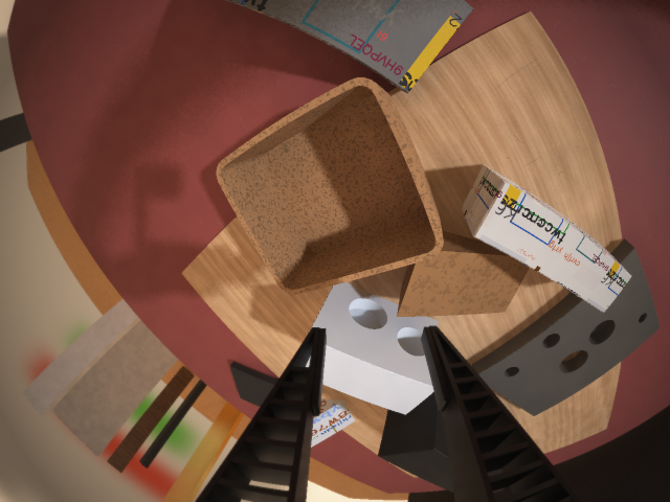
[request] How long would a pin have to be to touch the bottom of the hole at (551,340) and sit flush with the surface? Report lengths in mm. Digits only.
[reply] 8
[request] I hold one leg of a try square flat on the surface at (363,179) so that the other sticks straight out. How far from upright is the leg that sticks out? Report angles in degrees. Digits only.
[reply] 0
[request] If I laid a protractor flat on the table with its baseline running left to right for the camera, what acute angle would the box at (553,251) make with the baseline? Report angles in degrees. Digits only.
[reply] 18
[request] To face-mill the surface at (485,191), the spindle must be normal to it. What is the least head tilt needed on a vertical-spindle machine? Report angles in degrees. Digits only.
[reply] 90
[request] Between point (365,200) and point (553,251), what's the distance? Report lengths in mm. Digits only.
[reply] 113
